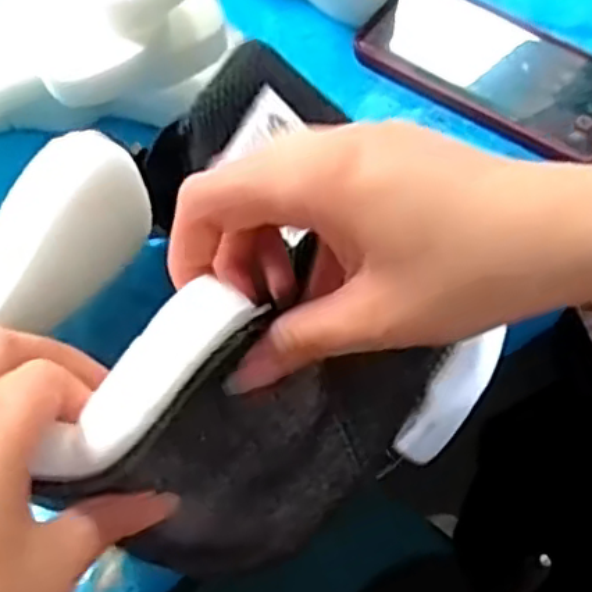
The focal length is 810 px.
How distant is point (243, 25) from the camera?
53.5cm

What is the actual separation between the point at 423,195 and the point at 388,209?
0.011 m

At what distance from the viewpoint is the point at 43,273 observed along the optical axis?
0.294m

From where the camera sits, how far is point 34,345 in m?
0.283

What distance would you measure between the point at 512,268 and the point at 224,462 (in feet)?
0.417

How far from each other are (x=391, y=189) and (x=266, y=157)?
3.9 cm

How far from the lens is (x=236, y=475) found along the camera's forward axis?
304 mm

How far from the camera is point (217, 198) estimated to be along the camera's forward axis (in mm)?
254

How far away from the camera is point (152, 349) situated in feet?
0.855

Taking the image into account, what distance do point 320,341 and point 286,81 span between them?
10.8 centimetres

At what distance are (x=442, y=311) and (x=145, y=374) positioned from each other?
0.095m

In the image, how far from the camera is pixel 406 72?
51.5 centimetres

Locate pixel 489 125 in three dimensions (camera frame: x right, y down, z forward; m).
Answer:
(0.113, -0.095, 0.490)

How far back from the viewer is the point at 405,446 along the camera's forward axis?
1.251 feet

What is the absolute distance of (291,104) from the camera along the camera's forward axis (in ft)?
1.029

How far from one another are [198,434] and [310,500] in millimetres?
85

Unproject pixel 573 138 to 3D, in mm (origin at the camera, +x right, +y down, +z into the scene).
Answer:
(159, -86, 477)

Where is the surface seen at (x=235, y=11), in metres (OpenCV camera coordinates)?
(-0.035, -0.169, 0.545)
